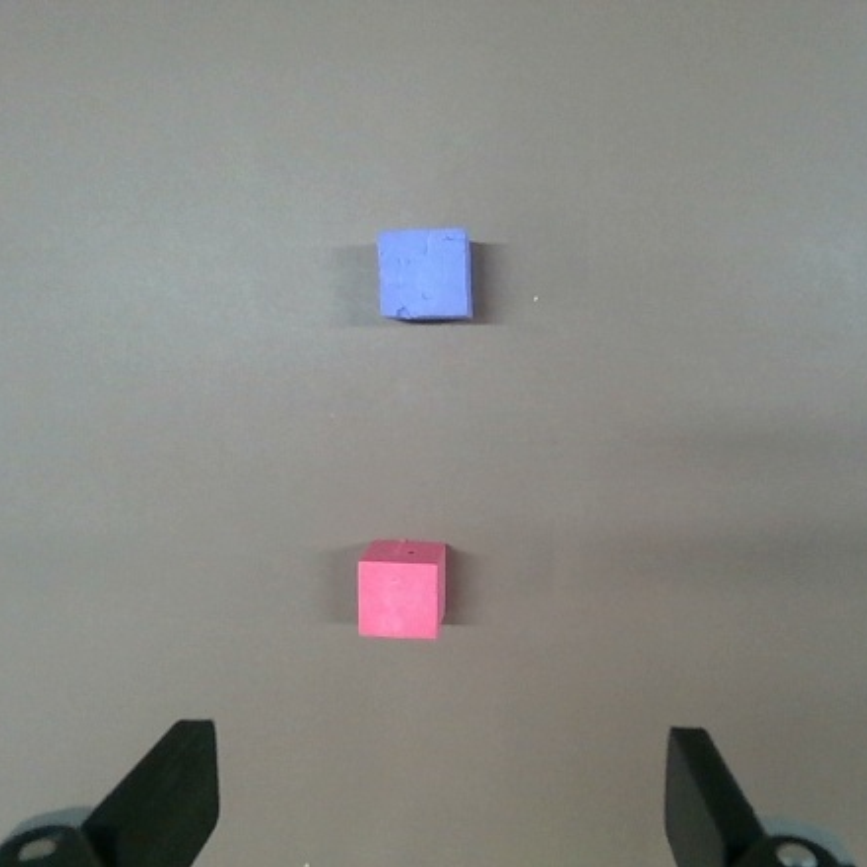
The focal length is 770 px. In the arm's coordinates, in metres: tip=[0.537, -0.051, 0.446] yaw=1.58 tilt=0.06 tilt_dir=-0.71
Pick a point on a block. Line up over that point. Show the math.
Block: pixel (426, 265)
Where the gripper would land: (500, 483)
Error right in the image ≈ -0.046 m
Error up in the image ≈ 0.162 m
Image right, in the arm's axes = (cos(yaw), sin(yaw)) = (cos(1.58), sin(1.58)) = (-0.009, 1.000)
Image up, in the arm's axes = (-sin(yaw), cos(yaw)) = (-1.000, -0.009)
Move = error right * image right + error up * image up = -0.046 * (-0.009, 1.000) + 0.162 * (-1.000, -0.009) = (-0.162, -0.047) m
New position = tip + move = (0.537, -0.051) + (-0.162, -0.047) = (0.375, -0.098) m
Distance to move = sqrt((-0.162)^2 + (-0.047)^2) = 0.169 m
Lined up before the move (within 0.02 m)? 0.169 >= 0.02, so no
